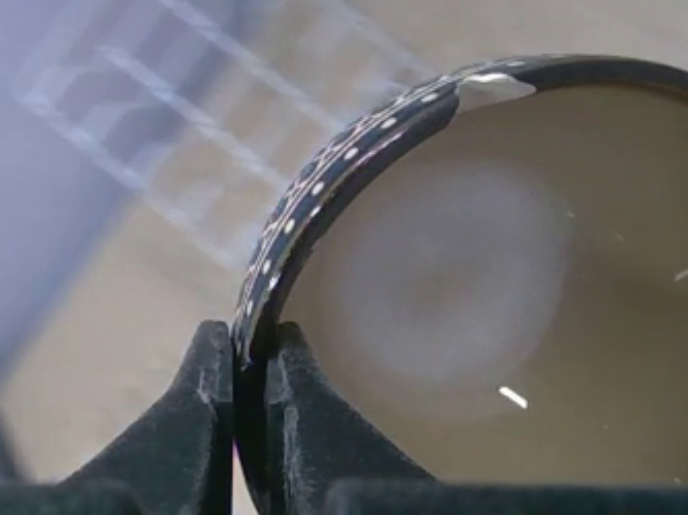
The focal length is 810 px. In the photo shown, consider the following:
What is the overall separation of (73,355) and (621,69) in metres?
0.655

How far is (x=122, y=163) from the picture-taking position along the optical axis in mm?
747

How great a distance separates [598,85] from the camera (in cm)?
14.9

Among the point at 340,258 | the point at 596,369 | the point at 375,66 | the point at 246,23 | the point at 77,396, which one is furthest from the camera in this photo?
the point at 246,23

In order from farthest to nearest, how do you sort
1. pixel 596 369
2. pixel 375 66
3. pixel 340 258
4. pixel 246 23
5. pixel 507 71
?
pixel 246 23 > pixel 375 66 > pixel 596 369 > pixel 340 258 > pixel 507 71

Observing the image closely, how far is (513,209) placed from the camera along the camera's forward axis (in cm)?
16.9

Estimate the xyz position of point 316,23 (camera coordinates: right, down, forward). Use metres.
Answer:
(-0.025, -0.204, 0.704)

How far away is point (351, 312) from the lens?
0.165 metres

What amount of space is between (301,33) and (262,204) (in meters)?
0.170

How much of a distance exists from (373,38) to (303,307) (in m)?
0.526

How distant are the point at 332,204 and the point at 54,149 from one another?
0.635 meters

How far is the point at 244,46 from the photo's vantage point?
762 millimetres

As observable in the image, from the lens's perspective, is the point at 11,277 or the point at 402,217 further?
the point at 11,277

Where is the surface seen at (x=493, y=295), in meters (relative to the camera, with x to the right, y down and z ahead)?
(0.031, 0.008, 0.175)

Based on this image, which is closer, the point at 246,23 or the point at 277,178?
the point at 277,178

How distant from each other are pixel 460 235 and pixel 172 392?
8.1cm

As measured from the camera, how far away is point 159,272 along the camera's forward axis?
27.06 inches

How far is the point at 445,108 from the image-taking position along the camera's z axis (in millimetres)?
130

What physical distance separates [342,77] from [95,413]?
1.128 ft

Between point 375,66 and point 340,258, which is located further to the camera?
point 375,66

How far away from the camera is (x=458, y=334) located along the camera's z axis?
0.175 metres

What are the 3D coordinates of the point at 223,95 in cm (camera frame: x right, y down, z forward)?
(-11.2, -15.0, 74.1)

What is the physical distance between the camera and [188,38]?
72.9cm
